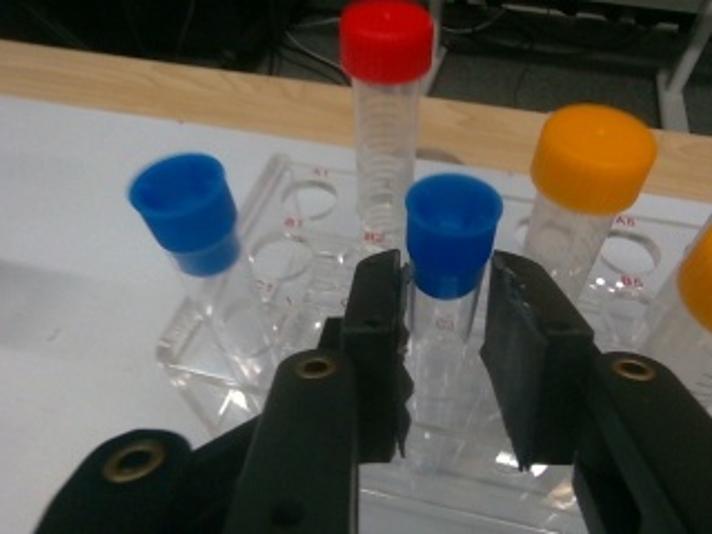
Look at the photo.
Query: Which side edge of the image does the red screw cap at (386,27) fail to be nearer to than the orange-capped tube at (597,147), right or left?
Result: right
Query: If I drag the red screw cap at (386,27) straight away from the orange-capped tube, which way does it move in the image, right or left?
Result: left
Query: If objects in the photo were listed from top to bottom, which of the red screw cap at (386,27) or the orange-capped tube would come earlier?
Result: the red screw cap
